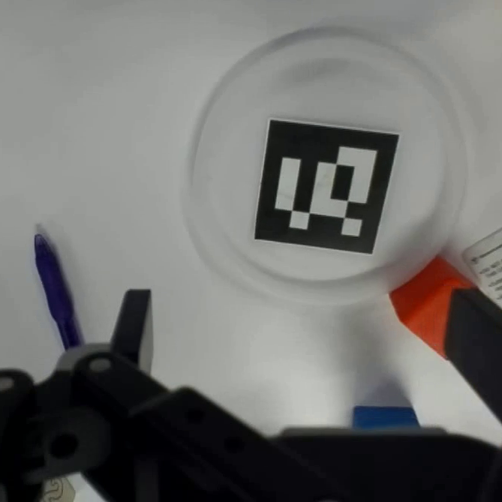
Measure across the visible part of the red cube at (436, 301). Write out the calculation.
Physical size ≈ 3.4 cm
Opposite edges: (412, 332), (460, 273)
Size in pixels = sqrt((460 - 412)^2 + (332 - 273)^2) = 76 px
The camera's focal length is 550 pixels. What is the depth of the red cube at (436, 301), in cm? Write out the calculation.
Depth = focal length * physical size / size in pixels = 550 * 3.4 / 76 = 24.6 cm
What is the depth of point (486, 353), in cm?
13.8
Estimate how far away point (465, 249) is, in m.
0.249
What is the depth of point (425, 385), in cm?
27.2
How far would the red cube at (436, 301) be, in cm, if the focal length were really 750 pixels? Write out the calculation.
Depth = focal length * physical size / size in pixels = 750 * 3.4 / 76 = 33.6 cm
